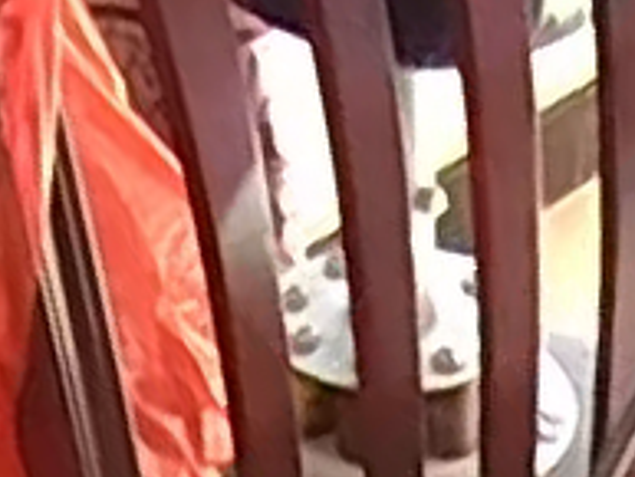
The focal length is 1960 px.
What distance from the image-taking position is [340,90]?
0.76m

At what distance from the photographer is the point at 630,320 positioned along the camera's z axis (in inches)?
34.18

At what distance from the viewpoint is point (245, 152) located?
2.446ft

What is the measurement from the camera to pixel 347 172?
779mm

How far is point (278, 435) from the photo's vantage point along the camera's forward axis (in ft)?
2.63

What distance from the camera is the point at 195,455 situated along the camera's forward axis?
789 mm

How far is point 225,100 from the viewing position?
727 mm

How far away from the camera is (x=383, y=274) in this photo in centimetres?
80.2

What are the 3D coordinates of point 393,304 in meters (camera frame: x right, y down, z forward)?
(0.031, 0.027, 0.811)

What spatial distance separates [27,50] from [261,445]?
231mm

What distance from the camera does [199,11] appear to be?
700 millimetres

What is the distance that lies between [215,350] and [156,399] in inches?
1.19

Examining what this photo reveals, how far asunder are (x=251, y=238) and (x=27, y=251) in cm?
14.3

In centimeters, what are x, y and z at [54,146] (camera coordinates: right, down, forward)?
(-8.6, -3.0, 63.9)

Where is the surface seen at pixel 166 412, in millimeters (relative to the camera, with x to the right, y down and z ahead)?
(-60, 69, 771)
